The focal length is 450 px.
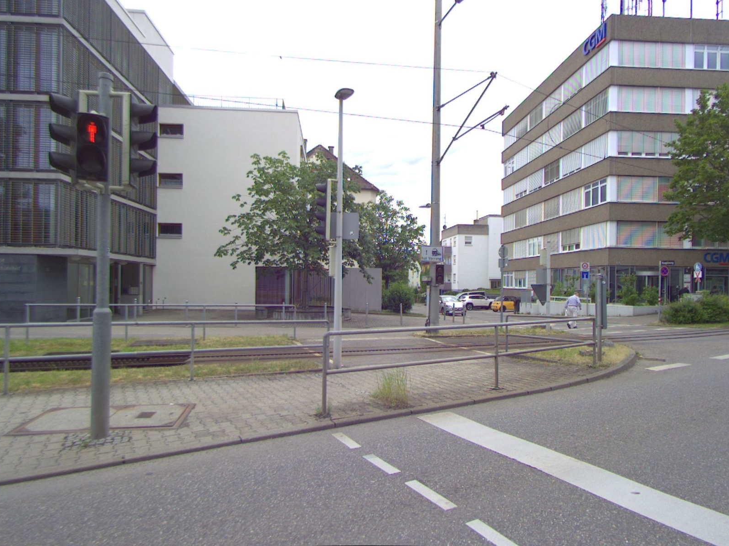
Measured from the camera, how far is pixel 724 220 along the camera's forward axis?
29388 millimetres

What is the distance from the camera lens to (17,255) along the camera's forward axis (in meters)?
15.0

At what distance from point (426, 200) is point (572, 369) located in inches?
322

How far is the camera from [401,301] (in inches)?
1027

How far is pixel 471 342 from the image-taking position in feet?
40.1

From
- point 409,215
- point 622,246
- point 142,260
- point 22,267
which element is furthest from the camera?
point 622,246

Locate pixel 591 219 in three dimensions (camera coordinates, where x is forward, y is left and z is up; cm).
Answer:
(3598, -1826, 413)

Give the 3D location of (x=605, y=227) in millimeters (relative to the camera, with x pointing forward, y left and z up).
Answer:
(34273, -18472, 3373)

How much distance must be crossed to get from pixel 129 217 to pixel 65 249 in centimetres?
784

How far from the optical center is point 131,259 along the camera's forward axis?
2118 cm

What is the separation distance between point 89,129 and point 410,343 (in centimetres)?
886

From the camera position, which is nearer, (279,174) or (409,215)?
(279,174)

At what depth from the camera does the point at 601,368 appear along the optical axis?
760 cm

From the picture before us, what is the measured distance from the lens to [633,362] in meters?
8.71

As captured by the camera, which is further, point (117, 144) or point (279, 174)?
point (279, 174)

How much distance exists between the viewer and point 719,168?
77.3 feet

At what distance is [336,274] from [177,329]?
25.0ft

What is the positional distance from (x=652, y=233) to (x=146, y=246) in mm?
35351

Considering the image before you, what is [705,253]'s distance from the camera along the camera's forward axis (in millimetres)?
34340

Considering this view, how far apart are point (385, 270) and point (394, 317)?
10.5 m

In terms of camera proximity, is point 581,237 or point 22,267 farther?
point 581,237

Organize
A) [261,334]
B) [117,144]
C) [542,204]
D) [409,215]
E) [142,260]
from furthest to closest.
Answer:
[542,204]
[409,215]
[142,260]
[261,334]
[117,144]

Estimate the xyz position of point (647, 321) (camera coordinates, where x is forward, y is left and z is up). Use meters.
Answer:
(20.34, -12.91, -2.15)
